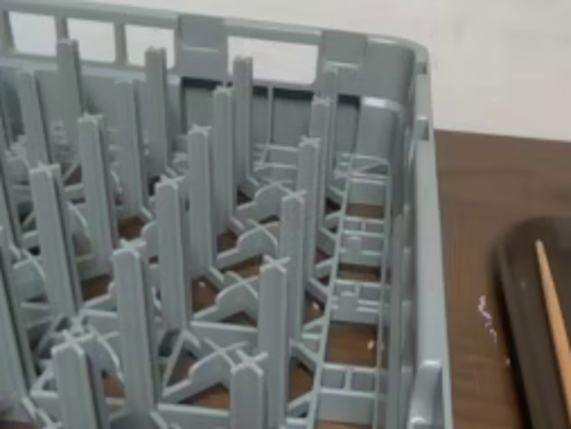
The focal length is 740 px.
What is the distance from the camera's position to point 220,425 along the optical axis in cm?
30.5

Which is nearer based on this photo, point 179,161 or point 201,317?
point 201,317

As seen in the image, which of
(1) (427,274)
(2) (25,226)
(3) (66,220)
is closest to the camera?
(1) (427,274)

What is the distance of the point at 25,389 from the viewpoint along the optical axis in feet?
1.009

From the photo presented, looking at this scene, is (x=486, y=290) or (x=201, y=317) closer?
(x=201, y=317)

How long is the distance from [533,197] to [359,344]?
22.1 centimetres

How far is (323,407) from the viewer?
0.315 meters

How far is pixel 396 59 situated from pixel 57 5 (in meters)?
0.223

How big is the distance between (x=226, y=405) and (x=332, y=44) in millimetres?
264

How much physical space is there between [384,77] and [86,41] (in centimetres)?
20.6

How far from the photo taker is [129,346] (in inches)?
11.31

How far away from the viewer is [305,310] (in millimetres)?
381

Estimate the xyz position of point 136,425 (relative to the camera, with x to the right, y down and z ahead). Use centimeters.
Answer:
(-6.1, 8.7, 30.7)

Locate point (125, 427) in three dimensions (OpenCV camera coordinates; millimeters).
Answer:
(-65, 88, 305)

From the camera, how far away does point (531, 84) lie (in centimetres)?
58.0

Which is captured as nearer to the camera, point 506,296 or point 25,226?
point 506,296

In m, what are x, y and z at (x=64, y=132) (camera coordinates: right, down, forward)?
(-0.138, -0.051, 0.486)

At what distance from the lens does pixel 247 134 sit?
0.490 m

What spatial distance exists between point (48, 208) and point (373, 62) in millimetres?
244

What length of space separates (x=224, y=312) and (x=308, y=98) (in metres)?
0.197

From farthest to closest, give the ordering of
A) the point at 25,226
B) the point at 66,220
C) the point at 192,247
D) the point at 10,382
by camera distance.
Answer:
the point at 25,226 > the point at 192,247 > the point at 66,220 > the point at 10,382

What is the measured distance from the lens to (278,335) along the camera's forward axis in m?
0.274

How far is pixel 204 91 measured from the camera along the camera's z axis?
1.688 ft
